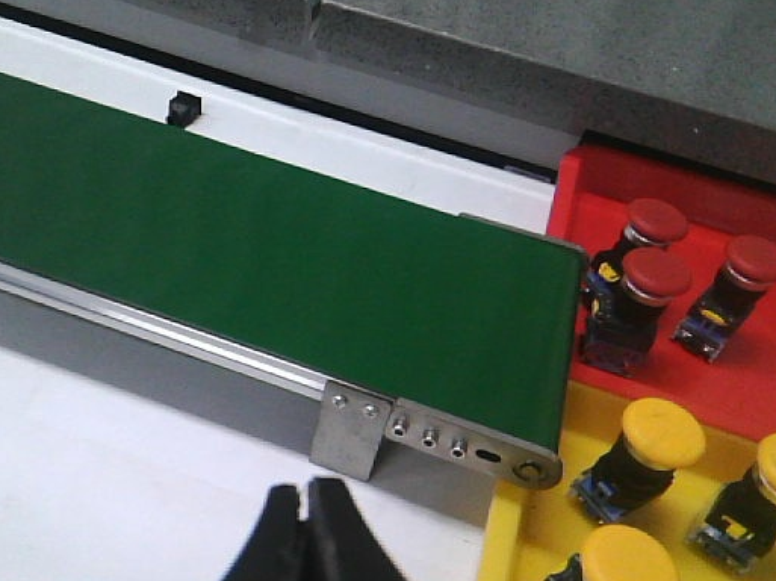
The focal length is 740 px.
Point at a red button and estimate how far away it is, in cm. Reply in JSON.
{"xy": [657, 218], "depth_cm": 44.9}
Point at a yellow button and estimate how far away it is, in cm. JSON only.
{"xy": [630, 572], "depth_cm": 29.0}
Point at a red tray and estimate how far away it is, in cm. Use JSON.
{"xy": [740, 395], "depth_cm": 46.2}
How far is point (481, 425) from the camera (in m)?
0.340
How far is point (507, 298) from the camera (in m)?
0.398
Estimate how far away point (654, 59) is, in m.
0.558
